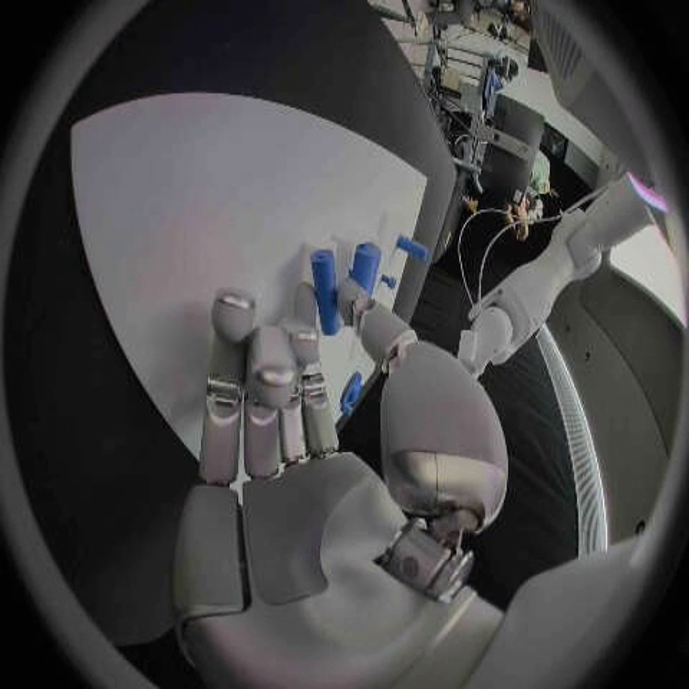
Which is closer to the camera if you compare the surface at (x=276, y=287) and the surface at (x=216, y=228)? the surface at (x=216, y=228)
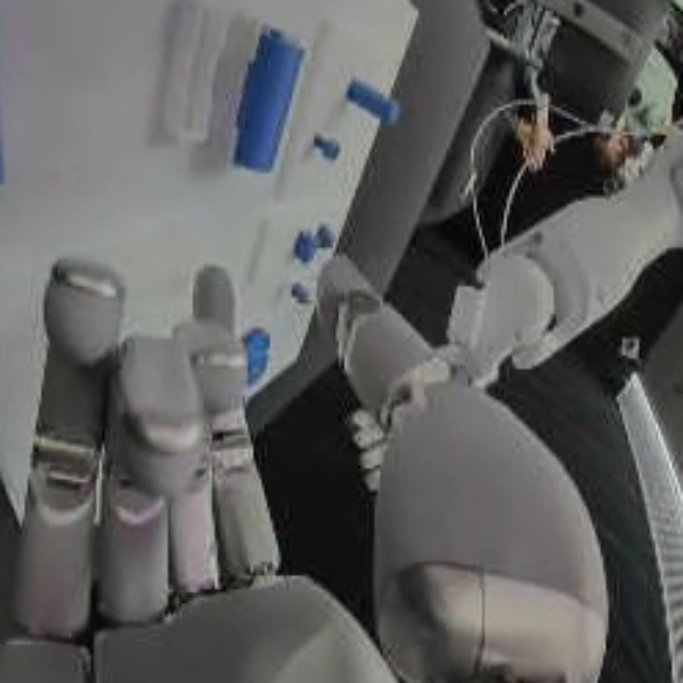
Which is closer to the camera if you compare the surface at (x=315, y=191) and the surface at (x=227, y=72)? the surface at (x=227, y=72)
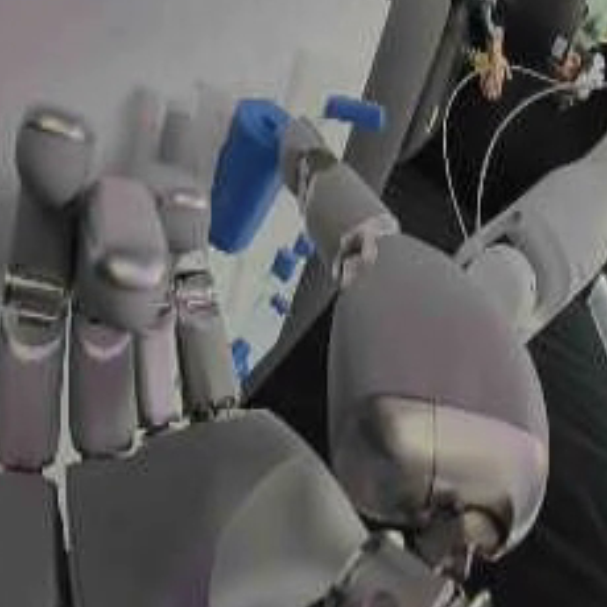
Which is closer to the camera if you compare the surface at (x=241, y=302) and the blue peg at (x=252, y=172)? the blue peg at (x=252, y=172)
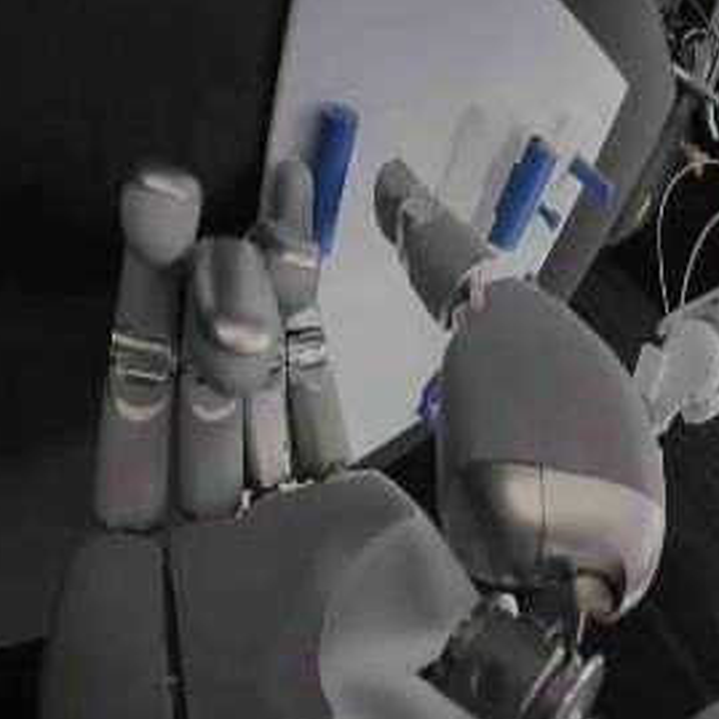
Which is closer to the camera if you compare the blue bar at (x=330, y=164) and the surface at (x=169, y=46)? the surface at (x=169, y=46)
